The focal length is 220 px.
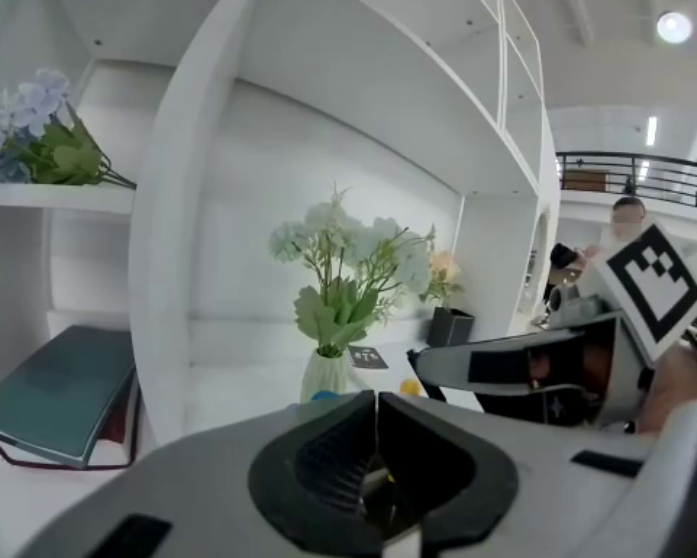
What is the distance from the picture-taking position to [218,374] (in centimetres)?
34.1

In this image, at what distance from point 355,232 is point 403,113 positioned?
29.9 cm

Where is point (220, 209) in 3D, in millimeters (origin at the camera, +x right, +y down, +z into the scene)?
(-216, -117, 342)

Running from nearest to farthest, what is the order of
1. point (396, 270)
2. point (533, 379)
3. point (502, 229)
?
point (533, 379) < point (396, 270) < point (502, 229)

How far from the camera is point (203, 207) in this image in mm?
327

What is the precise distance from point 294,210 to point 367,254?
26.7cm

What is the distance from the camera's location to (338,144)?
1.364 feet

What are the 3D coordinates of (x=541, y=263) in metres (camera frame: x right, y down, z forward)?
(1.420, -0.129, 1.264)

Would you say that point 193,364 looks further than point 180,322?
Yes

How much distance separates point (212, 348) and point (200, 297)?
9.2 centimetres

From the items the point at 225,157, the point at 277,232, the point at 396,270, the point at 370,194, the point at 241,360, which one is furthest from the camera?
the point at 370,194

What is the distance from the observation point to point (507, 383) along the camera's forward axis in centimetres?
9.9

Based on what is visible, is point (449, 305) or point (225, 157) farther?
point (449, 305)

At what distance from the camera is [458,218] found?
65.9 cm

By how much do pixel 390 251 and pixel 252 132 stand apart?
1.140 feet

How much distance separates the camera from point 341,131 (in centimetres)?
41.0

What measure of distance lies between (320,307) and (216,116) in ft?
1.036

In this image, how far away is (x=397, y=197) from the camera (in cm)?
52.1

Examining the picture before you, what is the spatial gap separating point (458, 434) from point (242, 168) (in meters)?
0.433

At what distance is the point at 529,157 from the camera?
0.448m

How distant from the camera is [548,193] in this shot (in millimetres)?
1177

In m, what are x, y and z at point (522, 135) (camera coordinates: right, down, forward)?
(0.497, -0.433, 0.459)

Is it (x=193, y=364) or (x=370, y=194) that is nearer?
(x=193, y=364)
